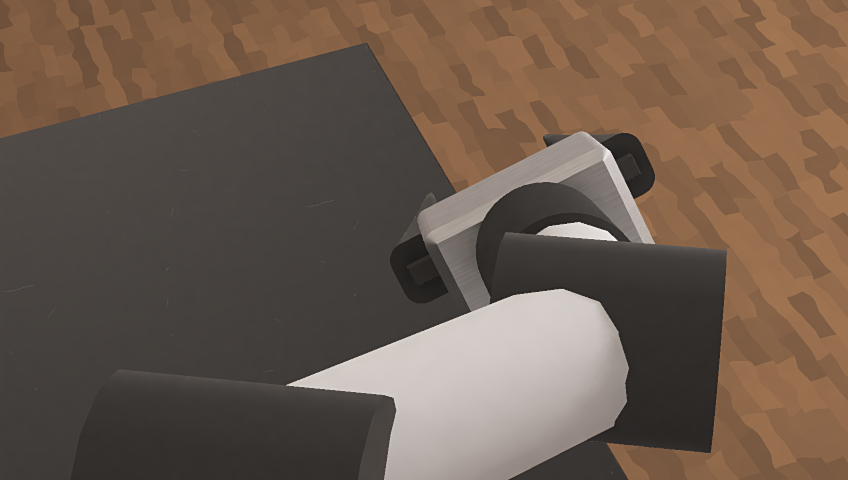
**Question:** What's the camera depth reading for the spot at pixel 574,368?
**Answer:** Relative to the camera, the spot at pixel 574,368 sits at a depth of 17.4 inches.

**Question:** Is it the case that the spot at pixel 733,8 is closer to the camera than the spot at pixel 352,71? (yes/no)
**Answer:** no

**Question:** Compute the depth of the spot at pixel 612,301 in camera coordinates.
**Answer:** The photo places the spot at pixel 612,301 at a depth of 18.1 inches.

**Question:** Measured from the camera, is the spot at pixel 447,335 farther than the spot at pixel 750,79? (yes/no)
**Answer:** no

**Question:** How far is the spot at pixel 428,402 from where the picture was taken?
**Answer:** The distance between the lens and the spot at pixel 428,402 is 16.0 inches.

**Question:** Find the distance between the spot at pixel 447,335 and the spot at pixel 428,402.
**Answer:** The direct distance between the spot at pixel 447,335 and the spot at pixel 428,402 works out to 1.1 inches.

